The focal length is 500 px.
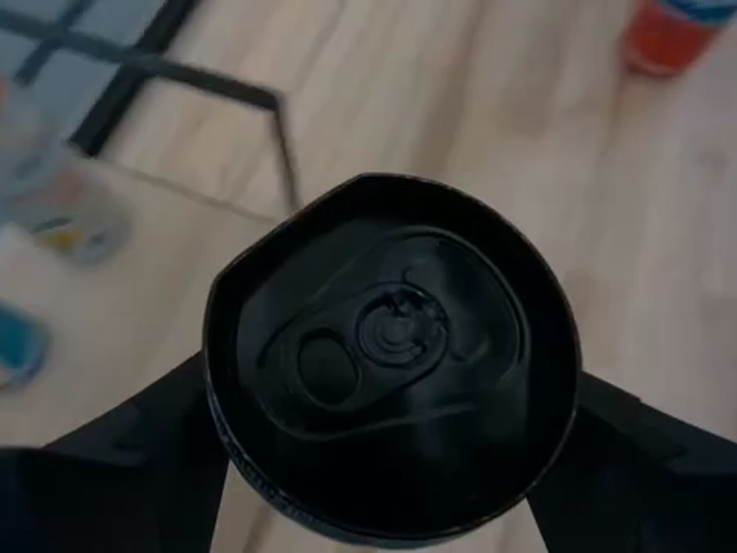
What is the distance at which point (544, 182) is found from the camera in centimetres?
40.7

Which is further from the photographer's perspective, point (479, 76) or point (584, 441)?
point (479, 76)

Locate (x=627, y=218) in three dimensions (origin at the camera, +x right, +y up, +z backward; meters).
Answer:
(0.199, 0.044, -0.398)

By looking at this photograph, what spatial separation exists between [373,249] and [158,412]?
40 mm

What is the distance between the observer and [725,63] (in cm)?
45.5

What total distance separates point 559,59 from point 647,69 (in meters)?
0.070

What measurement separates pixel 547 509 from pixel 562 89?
0.428 metres

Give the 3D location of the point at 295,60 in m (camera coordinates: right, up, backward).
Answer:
(-0.066, 0.194, -0.445)

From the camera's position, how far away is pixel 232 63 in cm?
44.2

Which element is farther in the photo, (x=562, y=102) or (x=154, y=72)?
(x=562, y=102)

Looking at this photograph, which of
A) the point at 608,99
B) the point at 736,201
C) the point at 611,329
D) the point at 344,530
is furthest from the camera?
the point at 608,99

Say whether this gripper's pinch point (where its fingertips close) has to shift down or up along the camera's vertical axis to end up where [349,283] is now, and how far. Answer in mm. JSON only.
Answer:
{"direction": "up", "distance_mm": 19}

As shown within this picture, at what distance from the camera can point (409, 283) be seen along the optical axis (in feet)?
0.256

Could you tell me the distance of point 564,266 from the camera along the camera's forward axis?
38.2 centimetres

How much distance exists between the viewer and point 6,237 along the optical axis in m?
0.323

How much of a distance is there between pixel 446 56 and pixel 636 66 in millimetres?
164

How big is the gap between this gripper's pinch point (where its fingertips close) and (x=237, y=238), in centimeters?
24.3

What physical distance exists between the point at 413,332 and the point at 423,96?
0.396 metres

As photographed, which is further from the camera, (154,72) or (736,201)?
(736,201)

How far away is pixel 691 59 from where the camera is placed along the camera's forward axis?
422 mm

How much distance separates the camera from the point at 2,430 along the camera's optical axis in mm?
280

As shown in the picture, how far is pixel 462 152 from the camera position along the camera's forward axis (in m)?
0.415

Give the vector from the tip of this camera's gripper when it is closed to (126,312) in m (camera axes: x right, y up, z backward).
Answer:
(-0.158, -0.003, -0.199)

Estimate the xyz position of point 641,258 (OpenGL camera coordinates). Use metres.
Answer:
(0.203, 0.013, -0.386)

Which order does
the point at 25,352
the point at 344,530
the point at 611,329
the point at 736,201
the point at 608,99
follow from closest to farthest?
1. the point at 344,530
2. the point at 25,352
3. the point at 611,329
4. the point at 736,201
5. the point at 608,99

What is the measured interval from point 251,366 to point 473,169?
0.364 m

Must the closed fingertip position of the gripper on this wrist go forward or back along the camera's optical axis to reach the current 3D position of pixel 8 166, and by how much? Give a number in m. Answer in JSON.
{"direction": "forward", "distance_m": 0.111}
